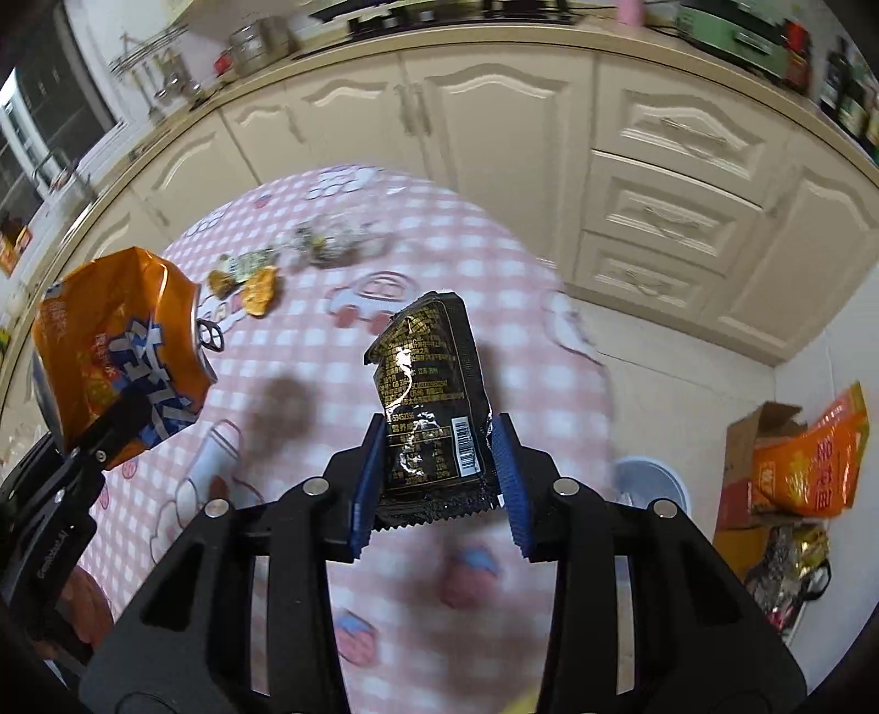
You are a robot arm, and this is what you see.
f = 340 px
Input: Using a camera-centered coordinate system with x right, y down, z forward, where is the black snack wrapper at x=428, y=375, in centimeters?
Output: [-0.5, 1.3, 12.3]
